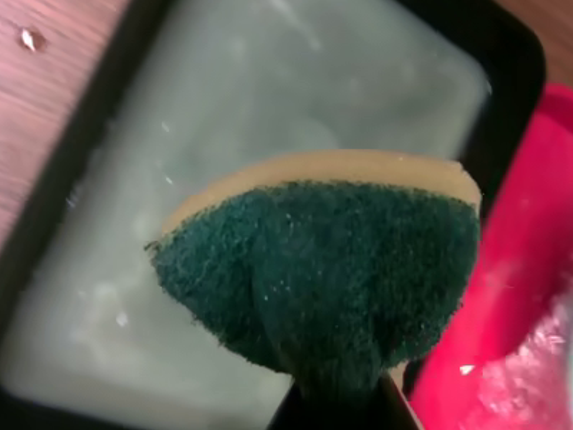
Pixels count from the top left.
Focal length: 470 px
[request] What's the z-distance of the spot at pixel (133, 314) from the camera? A rough figure will do.
[reply] 23 centimeters
[request] Is the spot at pixel (483, 6) or the spot at pixel (348, 182) the nearer one?
[reply] the spot at pixel (348, 182)
[request] Report the point-to-point distance between the spot at pixel (295, 36) and the spot at pixel (294, 131). A rough figure will do.
[reply] 5 centimeters
[request] The spot at pixel (16, 392) is how far from the camera? A rough figure will do.
[reply] 22 centimeters
[request] From the camera, how far is the spot at pixel (209, 374)? A rough figure will do.
[reply] 24 centimeters
[request] Quick one: depth of the spot at pixel (294, 131)? A rough figure will do.
[reply] 24 centimeters
